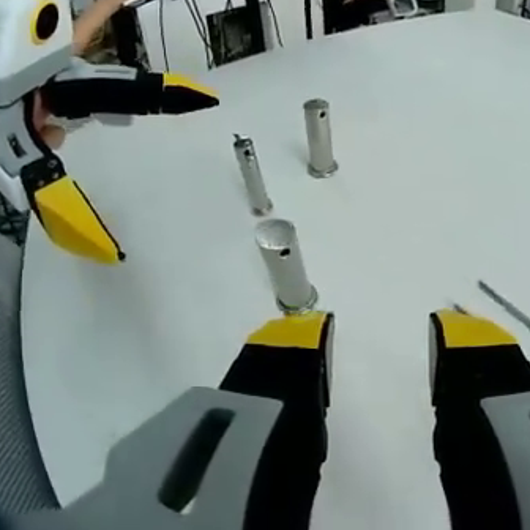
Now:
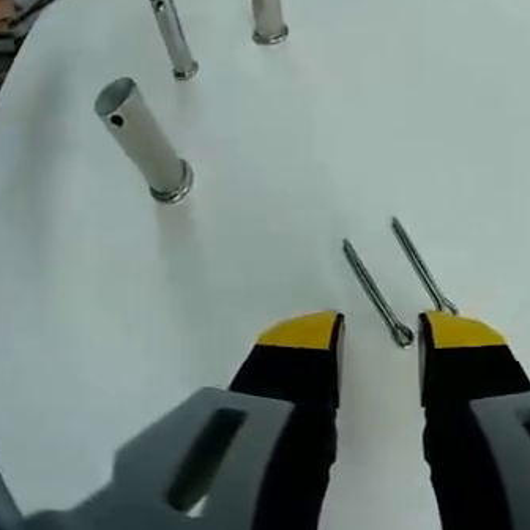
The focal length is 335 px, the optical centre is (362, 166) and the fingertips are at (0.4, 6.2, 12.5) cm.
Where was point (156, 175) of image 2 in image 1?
[293, 295]
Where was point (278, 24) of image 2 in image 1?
[330, 160]
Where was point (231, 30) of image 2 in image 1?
[285, 167]
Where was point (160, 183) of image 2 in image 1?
[295, 301]
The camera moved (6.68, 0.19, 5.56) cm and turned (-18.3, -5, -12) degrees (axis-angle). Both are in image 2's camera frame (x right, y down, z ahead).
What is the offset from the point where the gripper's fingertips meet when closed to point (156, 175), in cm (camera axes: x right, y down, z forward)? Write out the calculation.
Match in image 1: (293, 295)
Lens distortion: too large to triangulate
Estimated depth ~ 13.4 cm
Right of the camera ~ -9.5 cm
Down from the camera ~ 0.4 cm
From the fingertips = (right, down, depth) - fingertips = (-9.5, 0.4, 13.4) - (0.4, 6.2, 12.5) = (-9.9, -5.8, 0.9) cm
Between the fingers? no
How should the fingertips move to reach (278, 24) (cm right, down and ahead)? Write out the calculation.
Match in image 1: (330, 160)
Lens distortion: too large to triangulate
Estimated depth ~ 21.0 cm
Right of the camera ~ -5.8 cm
Down from the camera ~ -9.8 cm
From the fingertips = (right, down, depth) - fingertips = (-5.8, -9.8, 21.0) - (0.4, 6.2, 12.5) = (-6.2, -16.0, 8.5) cm
Between the fingers? no
